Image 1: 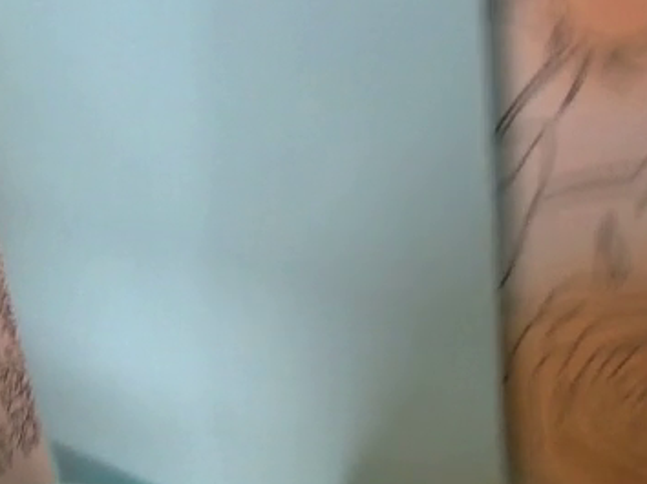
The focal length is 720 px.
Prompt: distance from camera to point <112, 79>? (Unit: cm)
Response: 10.5 cm

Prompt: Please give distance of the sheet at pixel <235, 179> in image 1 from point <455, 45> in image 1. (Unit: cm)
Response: 3.4 cm

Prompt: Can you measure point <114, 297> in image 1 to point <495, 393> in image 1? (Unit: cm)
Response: 6.6 cm

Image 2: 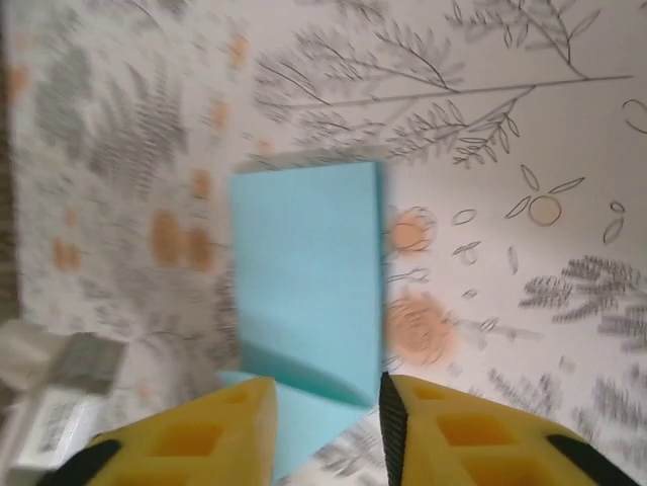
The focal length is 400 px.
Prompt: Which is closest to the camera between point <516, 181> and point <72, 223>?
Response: point <516, 181>

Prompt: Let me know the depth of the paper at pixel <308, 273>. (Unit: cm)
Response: 18.9 cm

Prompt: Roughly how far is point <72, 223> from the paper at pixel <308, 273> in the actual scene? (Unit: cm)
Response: 30.3 cm

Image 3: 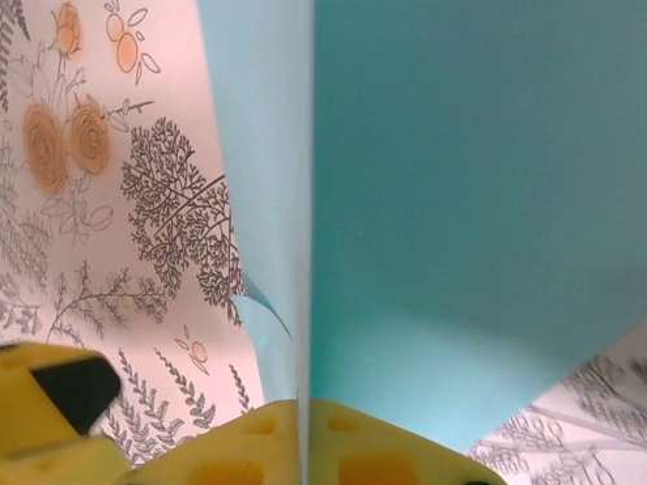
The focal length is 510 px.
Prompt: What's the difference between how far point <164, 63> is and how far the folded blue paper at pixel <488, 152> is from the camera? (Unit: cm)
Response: 5.6 cm

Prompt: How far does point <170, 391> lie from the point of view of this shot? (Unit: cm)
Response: 19.3 cm

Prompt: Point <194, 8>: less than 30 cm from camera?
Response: yes

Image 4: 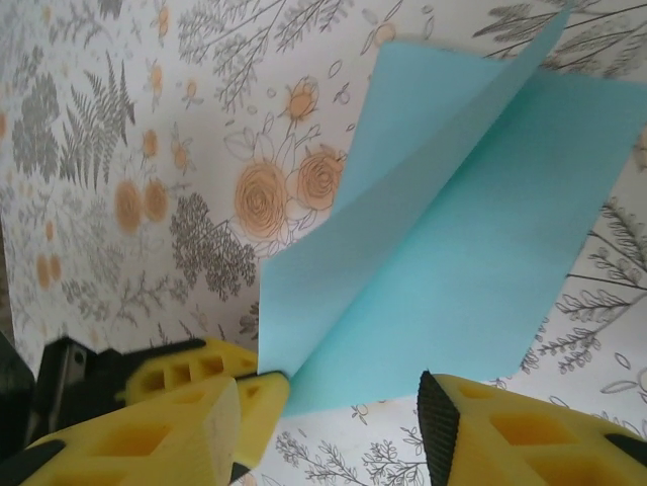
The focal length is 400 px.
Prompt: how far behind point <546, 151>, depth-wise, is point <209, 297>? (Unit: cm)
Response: 11.8 cm

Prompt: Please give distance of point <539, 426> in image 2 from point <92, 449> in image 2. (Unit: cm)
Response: 7.2 cm

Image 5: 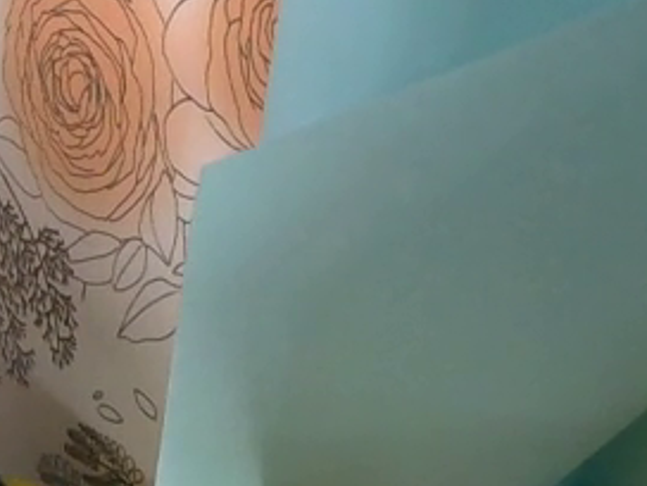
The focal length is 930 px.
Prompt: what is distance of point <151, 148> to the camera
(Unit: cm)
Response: 12.6 cm

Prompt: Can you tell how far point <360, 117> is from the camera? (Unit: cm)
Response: 7.7 cm

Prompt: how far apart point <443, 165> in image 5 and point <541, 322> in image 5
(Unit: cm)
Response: 1.5 cm

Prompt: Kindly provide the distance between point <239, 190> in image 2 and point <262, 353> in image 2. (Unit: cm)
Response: 9.0 cm

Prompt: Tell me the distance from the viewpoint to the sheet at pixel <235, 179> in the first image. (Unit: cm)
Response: 9.2 cm

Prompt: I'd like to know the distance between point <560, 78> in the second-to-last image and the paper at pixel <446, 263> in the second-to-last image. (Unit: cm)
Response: 7.0 cm

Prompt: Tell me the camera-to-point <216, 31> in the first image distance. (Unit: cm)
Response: 9.0 cm

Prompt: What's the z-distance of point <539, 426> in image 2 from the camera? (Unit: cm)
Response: 6.5 cm

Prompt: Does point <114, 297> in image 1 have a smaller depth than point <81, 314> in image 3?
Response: yes

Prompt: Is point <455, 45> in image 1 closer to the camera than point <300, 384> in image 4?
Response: yes

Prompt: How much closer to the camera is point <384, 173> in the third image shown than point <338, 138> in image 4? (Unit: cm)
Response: 6.5 cm

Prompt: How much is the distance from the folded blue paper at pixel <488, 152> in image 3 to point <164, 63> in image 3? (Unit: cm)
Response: 10.4 cm

